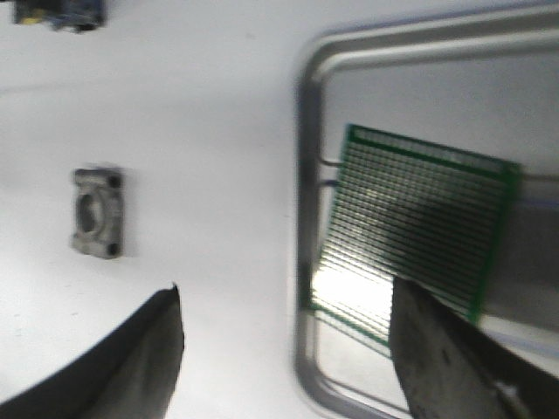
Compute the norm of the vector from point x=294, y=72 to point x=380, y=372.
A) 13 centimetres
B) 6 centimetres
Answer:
A
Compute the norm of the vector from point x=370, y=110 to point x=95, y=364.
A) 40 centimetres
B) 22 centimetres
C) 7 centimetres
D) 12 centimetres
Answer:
D
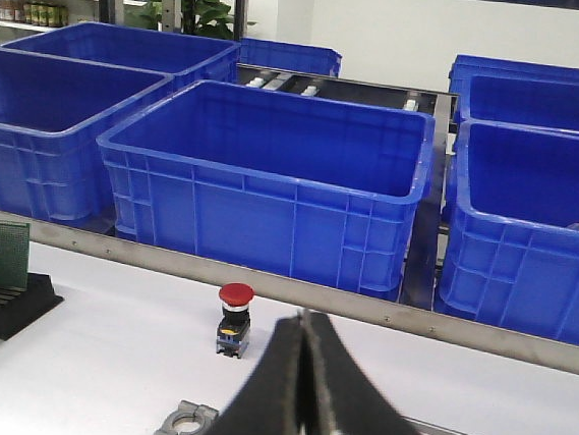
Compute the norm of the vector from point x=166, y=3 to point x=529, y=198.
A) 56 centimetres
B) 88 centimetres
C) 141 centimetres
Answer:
C
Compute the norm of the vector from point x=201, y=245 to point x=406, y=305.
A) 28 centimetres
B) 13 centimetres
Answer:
A
